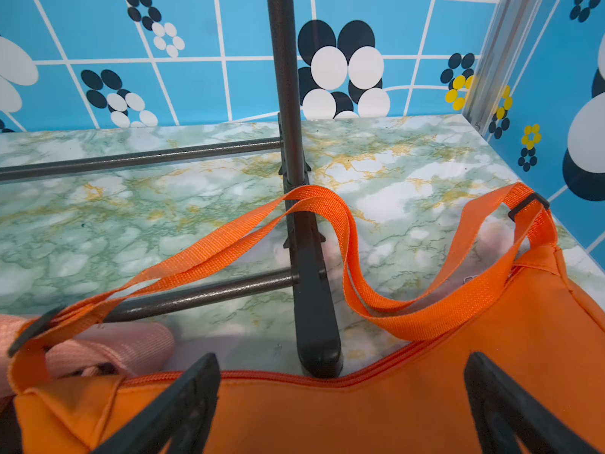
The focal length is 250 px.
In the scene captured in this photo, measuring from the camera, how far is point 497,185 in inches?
10.76

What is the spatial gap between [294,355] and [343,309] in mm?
46

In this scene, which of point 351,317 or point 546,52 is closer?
point 351,317

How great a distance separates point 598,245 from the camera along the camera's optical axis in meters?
0.240

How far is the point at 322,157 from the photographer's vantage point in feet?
1.079

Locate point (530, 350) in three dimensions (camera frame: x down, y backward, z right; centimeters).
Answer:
(6.7, -13.1, 13.2)

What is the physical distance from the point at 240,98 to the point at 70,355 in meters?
0.367

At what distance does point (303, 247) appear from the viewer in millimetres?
209

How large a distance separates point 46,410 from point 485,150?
448mm

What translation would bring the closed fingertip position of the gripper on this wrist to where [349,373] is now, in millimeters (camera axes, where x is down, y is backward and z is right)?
(40, -70, 18)

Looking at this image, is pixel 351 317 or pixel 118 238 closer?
pixel 351 317

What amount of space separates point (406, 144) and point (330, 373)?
29.4 centimetres

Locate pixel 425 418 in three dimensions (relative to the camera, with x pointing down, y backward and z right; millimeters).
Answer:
(95, -128, 66)

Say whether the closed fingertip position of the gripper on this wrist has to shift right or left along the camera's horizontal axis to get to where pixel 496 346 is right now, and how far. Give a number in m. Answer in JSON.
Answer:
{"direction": "right", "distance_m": 0.103}

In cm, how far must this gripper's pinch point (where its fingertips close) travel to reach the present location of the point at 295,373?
8.7

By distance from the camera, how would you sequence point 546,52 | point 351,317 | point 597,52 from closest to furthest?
point 351,317 < point 597,52 < point 546,52

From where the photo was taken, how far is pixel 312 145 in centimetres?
34.8

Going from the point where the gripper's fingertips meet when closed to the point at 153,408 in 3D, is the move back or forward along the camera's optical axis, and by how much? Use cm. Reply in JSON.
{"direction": "back", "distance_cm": 2.0}

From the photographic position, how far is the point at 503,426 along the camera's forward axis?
0.067 m

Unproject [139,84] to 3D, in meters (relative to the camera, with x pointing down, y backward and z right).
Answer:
(-0.195, -0.405, -0.235)

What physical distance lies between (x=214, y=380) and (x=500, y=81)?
510 millimetres

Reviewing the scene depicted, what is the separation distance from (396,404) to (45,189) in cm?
39.3

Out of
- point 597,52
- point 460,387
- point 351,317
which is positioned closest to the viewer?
point 460,387

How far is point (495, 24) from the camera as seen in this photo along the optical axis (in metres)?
0.339

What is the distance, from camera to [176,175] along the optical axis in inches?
12.54

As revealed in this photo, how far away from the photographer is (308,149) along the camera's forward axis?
0.343m

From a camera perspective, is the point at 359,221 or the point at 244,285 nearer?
the point at 244,285
